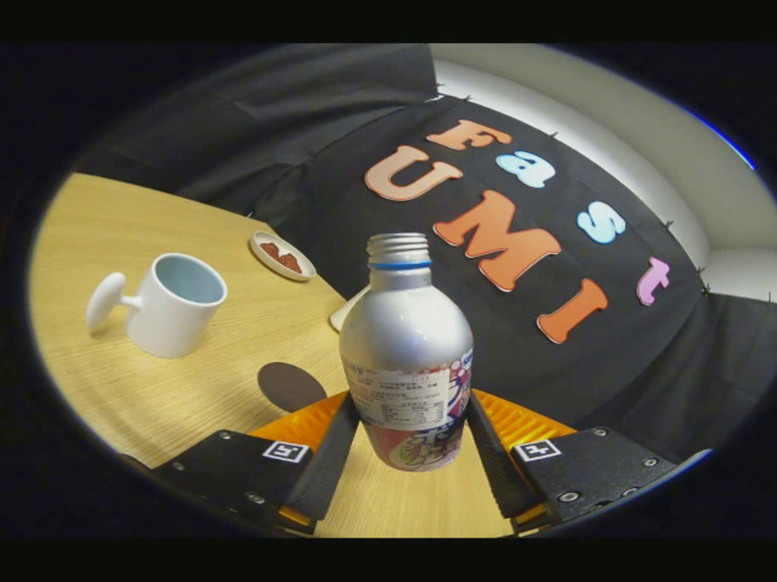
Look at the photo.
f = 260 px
### Does the bottle near <406, 356> fit in 5 inches of space side to side?
Options: Yes | No
Yes

